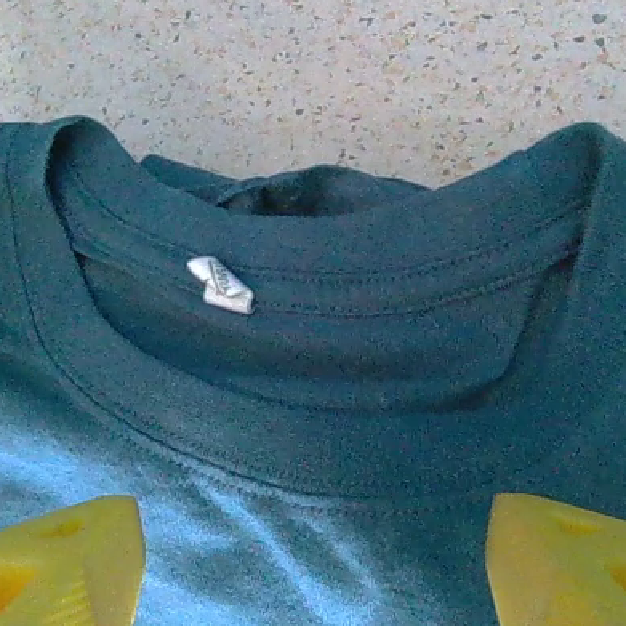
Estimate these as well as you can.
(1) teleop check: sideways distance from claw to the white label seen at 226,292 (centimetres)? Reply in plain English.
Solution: Measured sideways from the fingers, the position of the white label seen at 226,292 is 2.2 centimetres left.
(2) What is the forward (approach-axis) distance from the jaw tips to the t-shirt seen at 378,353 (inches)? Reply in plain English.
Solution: The remaining forward travel before the fingers are even with the t-shirt seen at 378,353 is 2.2 inches.
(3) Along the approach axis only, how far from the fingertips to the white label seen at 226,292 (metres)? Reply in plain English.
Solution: The fingertips would draw even with the white label seen at 226,292 after a forward move of 0.074 metres.
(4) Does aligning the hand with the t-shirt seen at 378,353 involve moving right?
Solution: Yes.
